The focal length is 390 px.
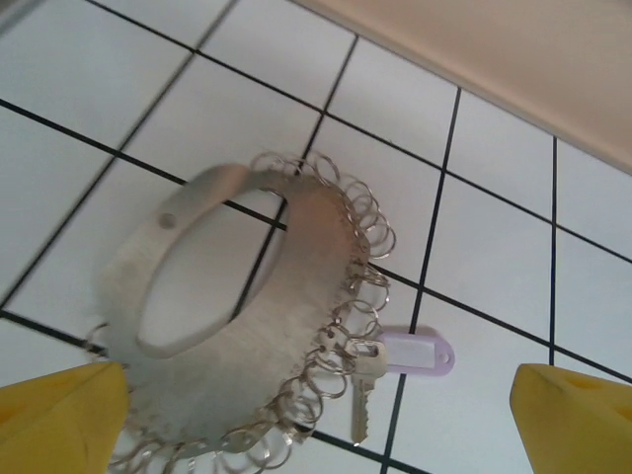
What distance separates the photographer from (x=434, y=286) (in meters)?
0.250

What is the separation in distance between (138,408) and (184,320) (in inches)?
1.74

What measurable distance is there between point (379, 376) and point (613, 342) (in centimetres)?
18.6

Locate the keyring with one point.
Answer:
[247, 326]

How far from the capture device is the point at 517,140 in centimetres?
33.5

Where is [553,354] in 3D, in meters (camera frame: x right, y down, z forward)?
(0.158, 0.076, 0.255)

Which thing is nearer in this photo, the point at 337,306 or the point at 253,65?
the point at 337,306

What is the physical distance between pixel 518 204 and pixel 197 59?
26.3 centimetres

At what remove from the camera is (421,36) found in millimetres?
348

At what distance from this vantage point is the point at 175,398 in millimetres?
183

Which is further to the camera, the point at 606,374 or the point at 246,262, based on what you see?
the point at 606,374

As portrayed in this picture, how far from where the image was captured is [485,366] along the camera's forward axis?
23.7cm

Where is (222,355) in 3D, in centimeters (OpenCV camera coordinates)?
(-4.6, 5.9, 19.7)

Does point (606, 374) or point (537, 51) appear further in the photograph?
point (537, 51)

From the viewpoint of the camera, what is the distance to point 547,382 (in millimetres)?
81

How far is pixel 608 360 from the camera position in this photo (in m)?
0.266

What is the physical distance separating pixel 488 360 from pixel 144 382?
19.6 cm

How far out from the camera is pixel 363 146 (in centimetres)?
28.2
